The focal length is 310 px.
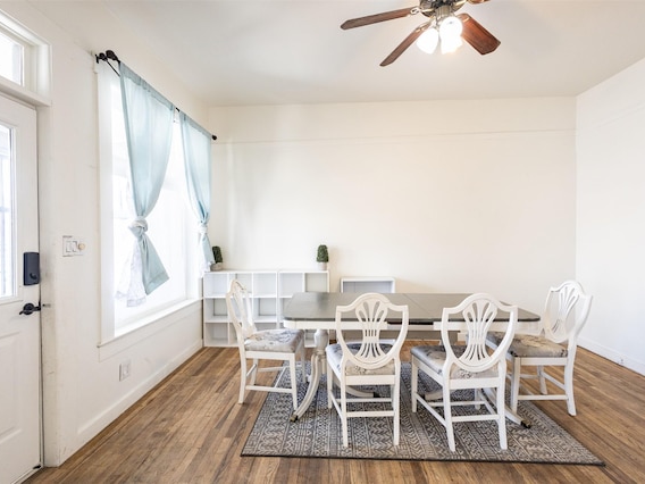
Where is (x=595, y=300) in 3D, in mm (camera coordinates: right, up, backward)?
(3081, -660, -3511)

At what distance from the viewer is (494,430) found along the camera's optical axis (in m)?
2.10

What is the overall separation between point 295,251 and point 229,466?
253 centimetres

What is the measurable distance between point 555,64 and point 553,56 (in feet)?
0.64

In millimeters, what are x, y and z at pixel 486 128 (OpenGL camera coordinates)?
(2057, 1420, -3887)

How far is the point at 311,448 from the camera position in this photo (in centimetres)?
191

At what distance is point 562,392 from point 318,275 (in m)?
2.58

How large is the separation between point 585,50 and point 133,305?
14.9ft

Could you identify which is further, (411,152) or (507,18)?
(411,152)

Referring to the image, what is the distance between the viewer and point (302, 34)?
8.34 ft

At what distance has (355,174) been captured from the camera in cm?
397

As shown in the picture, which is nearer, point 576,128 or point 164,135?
point 164,135

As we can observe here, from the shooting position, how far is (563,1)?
2240mm

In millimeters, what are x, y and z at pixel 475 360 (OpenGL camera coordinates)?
(960, -748, -1950)

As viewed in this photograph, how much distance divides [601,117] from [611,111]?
0.41 ft

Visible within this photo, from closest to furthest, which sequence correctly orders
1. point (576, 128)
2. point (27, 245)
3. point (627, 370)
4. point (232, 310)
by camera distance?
point (27, 245) < point (232, 310) < point (627, 370) < point (576, 128)

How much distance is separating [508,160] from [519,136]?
32 centimetres

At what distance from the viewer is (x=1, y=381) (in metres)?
1.54

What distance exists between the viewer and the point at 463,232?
393 centimetres

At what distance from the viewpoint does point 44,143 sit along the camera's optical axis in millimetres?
1746

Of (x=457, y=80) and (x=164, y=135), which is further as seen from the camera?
(x=457, y=80)

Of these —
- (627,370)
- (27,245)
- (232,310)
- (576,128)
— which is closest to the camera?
(27,245)

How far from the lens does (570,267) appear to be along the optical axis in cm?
385
